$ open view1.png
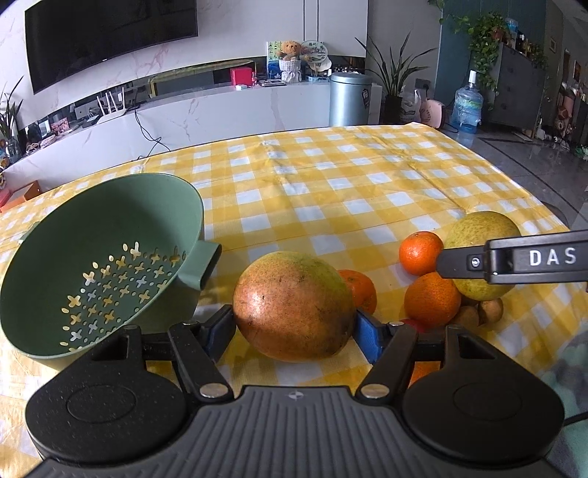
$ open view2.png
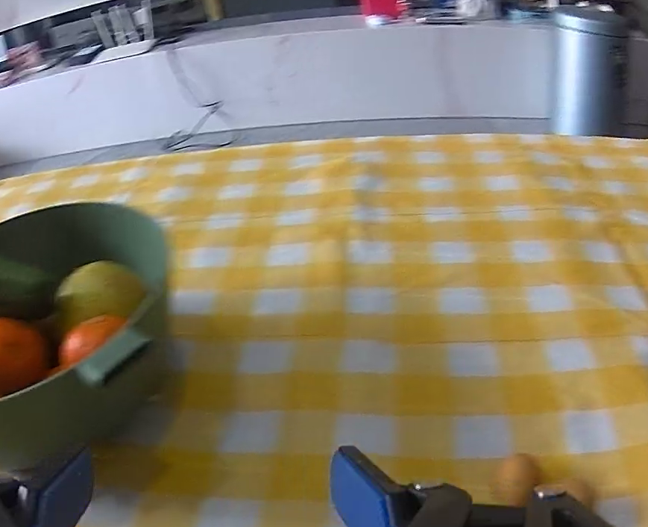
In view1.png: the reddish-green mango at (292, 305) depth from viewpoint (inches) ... 4.8
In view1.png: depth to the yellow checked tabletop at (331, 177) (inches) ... 15.0
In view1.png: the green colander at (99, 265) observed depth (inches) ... 9.6
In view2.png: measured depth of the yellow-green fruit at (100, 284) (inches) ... 11.9
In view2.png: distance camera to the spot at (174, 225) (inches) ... 19.1
